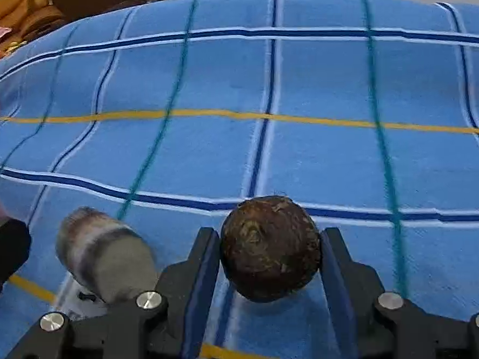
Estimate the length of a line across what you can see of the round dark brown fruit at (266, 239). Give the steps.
Physical span ≈ 3.8 cm
Edges: (252, 198), (286, 294)
Span in pixels = √((286 - 252)² + (294 - 198)²) = 102 px
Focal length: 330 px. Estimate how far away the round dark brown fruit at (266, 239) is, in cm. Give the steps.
Distance from the camera = focal length × physical span / span in pixels = 330 × 3.8 / 102 = 12.3 cm
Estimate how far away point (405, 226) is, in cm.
15.5
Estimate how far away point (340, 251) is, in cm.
10.0
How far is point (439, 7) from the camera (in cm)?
23.3
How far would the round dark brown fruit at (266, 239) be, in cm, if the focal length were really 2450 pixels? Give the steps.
Distance from the camera = focal length × physical span / span in pixels = 2450 × 3.8 / 102 = 91.3 cm
